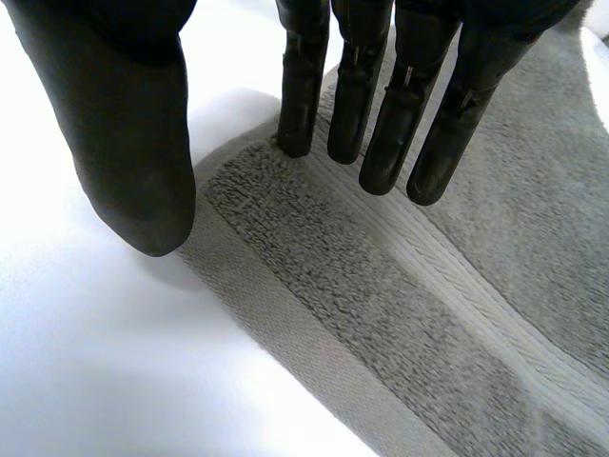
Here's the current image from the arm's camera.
the point at (88, 357) depth	0.125 m
measured depth of the point at (119, 382)	0.125 m
the point at (520, 404) camera depth	0.165 m
the point at (445, 397) → the point at (206, 26) length	0.211 m
farther one between the point at (61, 439) and the point at (445, 397)	The point at (445, 397)
the point at (206, 26)-the point at (417, 307) closer to camera	The point at (417, 307)
the point at (119, 382) ↔ the point at (520, 404) distance	0.165 m
